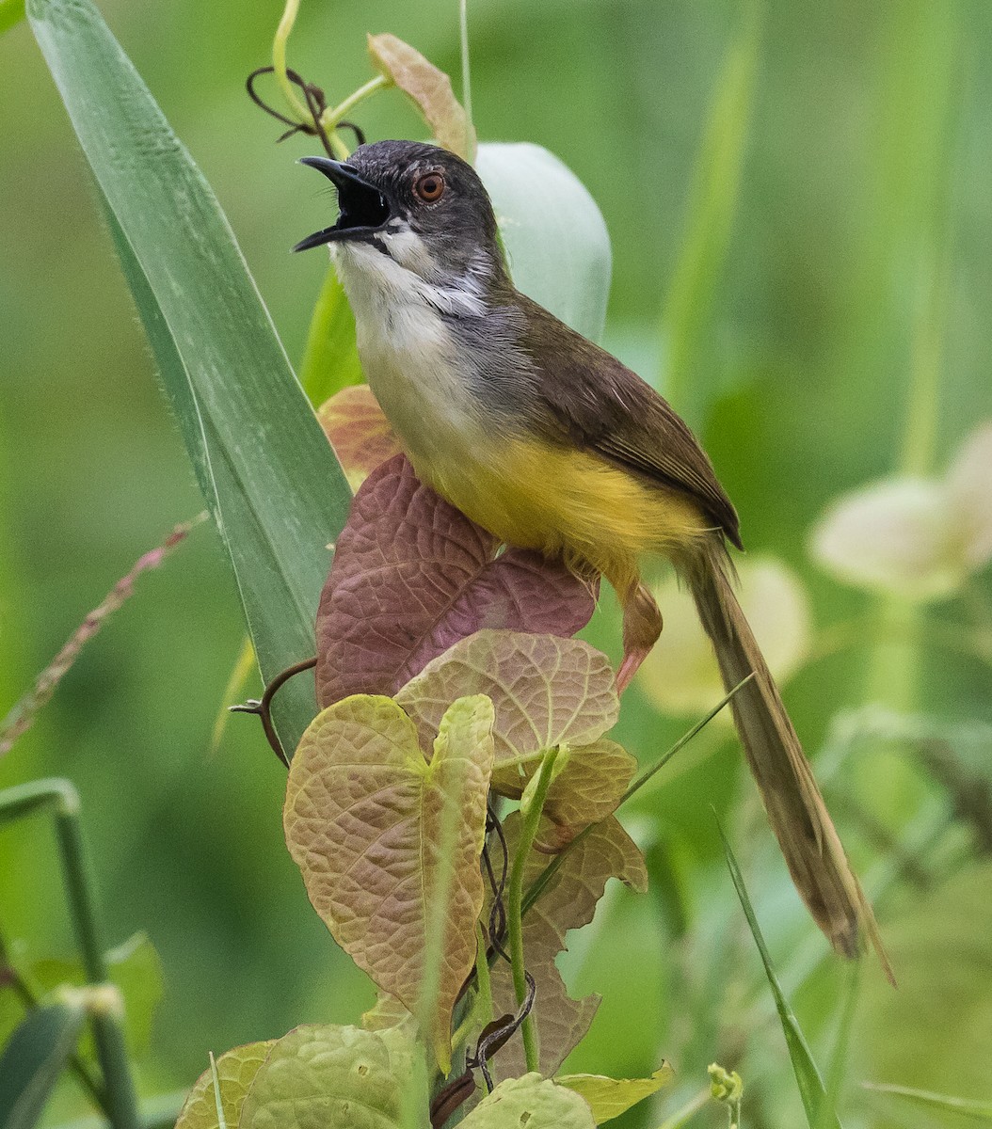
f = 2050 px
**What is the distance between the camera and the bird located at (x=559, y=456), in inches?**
11.3 in

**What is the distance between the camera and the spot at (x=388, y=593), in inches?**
8.9 in

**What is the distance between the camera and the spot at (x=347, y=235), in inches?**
11.0 in

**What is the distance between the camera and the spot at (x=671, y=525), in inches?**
12.1 in

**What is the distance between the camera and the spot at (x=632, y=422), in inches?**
11.5 in

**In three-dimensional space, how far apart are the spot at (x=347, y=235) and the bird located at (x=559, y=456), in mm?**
42 mm

